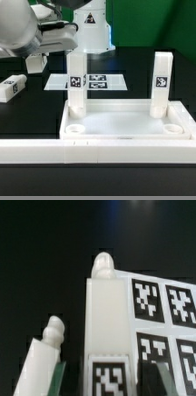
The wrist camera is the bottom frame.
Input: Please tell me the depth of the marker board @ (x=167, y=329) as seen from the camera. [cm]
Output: ~22 centimetres
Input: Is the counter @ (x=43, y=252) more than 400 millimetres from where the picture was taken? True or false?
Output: false
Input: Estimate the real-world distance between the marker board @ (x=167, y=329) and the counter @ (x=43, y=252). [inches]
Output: ~9 inches
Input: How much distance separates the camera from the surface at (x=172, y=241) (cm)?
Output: ~31 centimetres
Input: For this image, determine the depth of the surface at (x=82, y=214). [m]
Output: ~0.31 metres
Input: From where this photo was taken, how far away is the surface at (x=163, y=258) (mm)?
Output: ~286 millimetres
